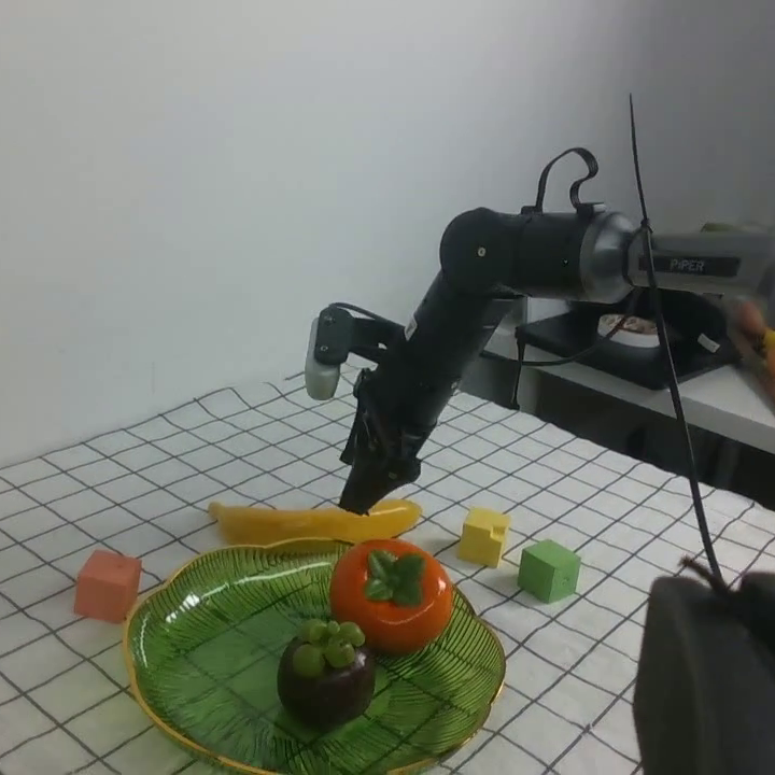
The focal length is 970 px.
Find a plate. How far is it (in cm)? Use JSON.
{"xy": [214, 622], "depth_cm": 70.4}
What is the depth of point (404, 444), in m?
0.730
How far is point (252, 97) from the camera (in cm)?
95.9
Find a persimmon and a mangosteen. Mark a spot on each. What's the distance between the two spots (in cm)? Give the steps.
Persimmon: pixel (392, 585), depth ≈ 68.0 cm
Mangosteen: pixel (324, 660), depth ≈ 60.7 cm
Offset across the image ≈ 5.7 cm
Depth offset = 68.0 − 60.7 = 7.3 cm
Total distance = √(offset across the image² + depth offset²) = √(5.7² + 7.3²) = 9.3 cm
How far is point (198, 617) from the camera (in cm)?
69.8
